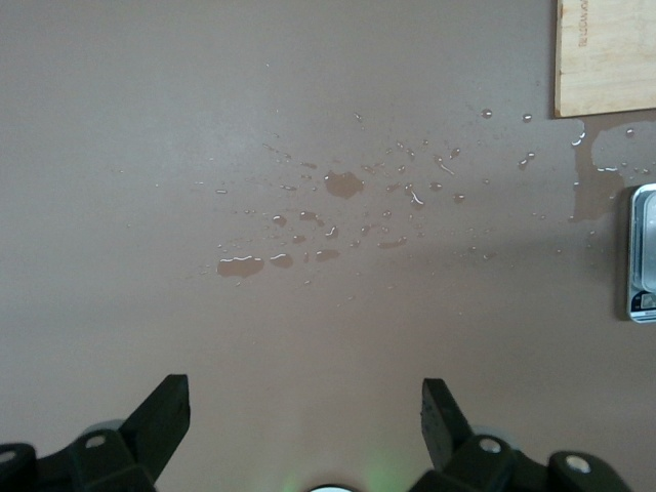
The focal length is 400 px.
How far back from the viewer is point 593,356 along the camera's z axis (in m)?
0.620

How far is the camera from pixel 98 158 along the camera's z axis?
22.68 inches

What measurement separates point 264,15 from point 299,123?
145 millimetres

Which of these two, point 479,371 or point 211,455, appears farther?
point 211,455

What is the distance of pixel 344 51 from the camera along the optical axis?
53.2 cm

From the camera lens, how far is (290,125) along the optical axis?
557 millimetres

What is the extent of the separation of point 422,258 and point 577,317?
25.9 centimetres

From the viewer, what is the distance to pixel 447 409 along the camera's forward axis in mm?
124

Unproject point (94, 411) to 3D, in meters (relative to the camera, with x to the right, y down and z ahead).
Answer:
(-0.405, 0.277, 0.675)

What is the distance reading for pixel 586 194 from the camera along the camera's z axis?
22.18 inches

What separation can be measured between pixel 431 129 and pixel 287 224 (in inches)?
9.63

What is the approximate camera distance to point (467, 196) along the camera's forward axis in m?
0.571

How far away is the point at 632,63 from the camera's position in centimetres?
51.1

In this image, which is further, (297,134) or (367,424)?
(367,424)

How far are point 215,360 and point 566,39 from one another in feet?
2.233

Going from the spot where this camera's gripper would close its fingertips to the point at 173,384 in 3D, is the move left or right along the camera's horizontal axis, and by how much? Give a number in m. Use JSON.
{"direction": "left", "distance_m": 0.045}

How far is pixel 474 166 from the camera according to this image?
0.561 m

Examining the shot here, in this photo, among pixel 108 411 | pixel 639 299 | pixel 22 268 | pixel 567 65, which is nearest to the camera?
pixel 567 65

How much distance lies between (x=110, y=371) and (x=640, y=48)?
90.5 centimetres

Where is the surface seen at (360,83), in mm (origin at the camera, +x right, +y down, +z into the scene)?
(40, -228, 541)

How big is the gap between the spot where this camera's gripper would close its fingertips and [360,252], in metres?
0.439

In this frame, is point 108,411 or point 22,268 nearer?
point 22,268

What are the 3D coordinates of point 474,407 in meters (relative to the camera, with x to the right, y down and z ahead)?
(0.234, 0.258, 0.648)

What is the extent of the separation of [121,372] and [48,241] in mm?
239

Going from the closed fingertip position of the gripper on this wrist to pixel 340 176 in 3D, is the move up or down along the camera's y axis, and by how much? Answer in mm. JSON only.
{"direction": "up", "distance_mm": 168}

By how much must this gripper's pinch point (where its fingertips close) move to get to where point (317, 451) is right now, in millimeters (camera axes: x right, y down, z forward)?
(-14, 283, 513)

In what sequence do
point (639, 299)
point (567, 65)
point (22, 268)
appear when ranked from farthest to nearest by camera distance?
point (22, 268) > point (639, 299) > point (567, 65)
